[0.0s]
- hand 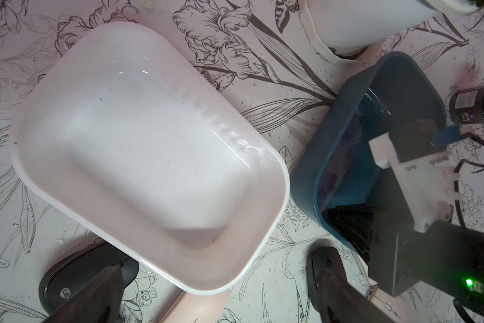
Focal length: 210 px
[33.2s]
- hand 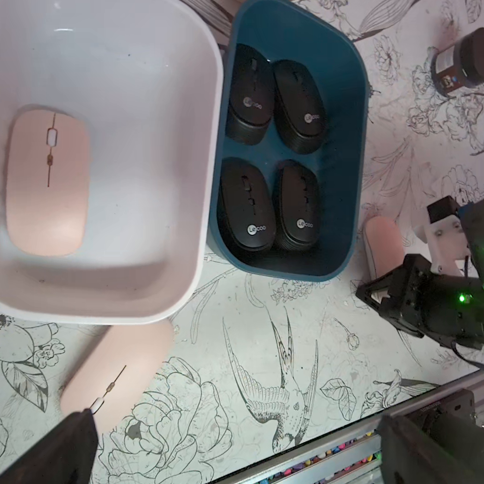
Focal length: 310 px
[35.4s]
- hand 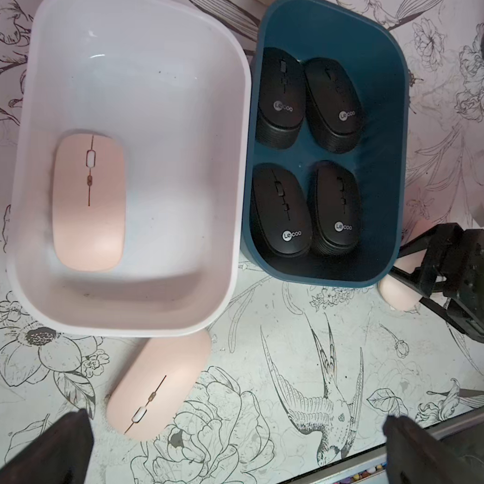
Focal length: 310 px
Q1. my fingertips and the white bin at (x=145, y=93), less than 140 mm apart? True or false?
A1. False

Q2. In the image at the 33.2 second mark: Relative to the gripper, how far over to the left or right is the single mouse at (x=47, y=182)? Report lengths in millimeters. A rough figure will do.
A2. Looks like 154 mm left.

